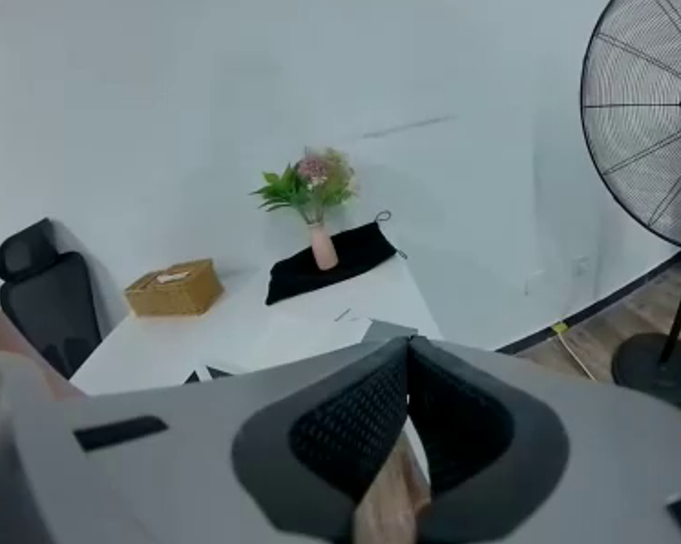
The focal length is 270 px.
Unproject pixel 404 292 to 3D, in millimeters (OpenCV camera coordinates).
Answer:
(126, 45, 553)

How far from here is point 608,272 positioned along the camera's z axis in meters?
0.915

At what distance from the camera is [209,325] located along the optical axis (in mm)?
671

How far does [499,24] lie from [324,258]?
867 mm

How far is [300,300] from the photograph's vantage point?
2.161 feet

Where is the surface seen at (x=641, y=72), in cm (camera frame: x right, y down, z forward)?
(73.3, -46.2, 29.7)

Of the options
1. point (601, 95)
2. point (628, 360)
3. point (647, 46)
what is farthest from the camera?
point (628, 360)

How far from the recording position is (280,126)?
0.690 m

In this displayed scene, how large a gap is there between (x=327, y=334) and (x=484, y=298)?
695 millimetres

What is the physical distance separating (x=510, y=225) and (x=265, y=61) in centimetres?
91.9

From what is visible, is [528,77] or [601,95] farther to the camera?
[528,77]

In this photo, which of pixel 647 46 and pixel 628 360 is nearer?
pixel 647 46

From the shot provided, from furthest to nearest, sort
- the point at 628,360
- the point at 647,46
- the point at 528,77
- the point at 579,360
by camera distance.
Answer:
the point at 579,360
the point at 628,360
the point at 528,77
the point at 647,46

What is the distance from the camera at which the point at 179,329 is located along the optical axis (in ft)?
2.271

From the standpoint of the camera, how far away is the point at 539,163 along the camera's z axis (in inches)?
27.72

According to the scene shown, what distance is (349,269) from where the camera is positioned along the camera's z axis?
2.288ft

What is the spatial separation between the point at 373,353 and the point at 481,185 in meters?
0.827

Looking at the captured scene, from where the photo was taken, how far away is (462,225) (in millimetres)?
813

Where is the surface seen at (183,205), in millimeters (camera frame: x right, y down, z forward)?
(-477, -176, 798)

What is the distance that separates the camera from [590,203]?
0.764 m

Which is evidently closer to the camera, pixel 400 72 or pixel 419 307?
pixel 419 307

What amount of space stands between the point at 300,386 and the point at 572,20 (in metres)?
1.186

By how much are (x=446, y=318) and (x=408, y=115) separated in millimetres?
721
